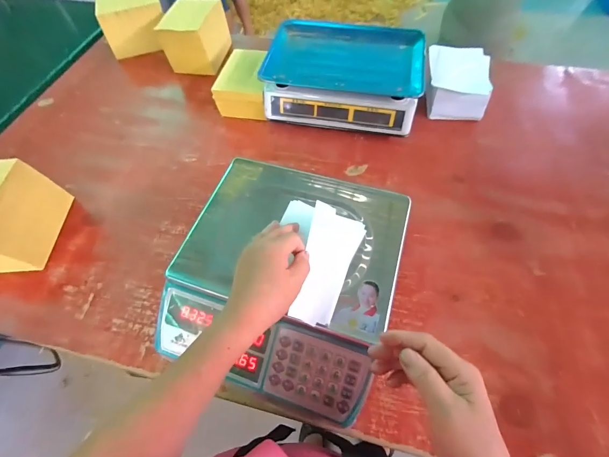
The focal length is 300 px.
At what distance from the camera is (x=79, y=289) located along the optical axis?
509 millimetres

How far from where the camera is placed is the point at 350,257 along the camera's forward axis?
0.401m

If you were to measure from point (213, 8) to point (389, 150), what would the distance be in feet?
1.878

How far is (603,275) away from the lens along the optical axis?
48.1 centimetres

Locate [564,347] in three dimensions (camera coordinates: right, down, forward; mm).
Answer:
(371, 169, 427)

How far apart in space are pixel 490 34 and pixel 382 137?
169.4 cm

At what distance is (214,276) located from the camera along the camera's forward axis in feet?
1.356

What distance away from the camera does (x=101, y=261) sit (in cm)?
53.3

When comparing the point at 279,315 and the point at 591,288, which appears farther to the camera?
the point at 591,288

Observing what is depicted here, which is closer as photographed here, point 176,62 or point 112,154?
point 112,154

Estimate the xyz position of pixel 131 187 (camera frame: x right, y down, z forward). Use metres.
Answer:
(-0.358, -0.085, 0.622)

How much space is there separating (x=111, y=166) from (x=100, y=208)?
0.101m

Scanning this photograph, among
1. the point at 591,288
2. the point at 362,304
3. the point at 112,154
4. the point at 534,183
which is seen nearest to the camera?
the point at 362,304

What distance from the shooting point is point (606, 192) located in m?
0.572

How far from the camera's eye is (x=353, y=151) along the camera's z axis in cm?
63.9

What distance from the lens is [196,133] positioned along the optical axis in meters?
0.701

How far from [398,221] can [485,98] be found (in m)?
0.395

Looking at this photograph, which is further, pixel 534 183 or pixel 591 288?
pixel 534 183

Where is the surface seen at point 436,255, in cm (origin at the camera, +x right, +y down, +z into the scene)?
(22.1, 4.6, 50.1)

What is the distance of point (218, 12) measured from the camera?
77.1 cm

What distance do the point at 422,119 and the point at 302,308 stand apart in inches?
21.31

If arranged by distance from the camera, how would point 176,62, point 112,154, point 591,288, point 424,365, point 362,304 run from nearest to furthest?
point 424,365 < point 362,304 < point 591,288 < point 112,154 < point 176,62

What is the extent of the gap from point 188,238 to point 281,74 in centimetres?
39.8
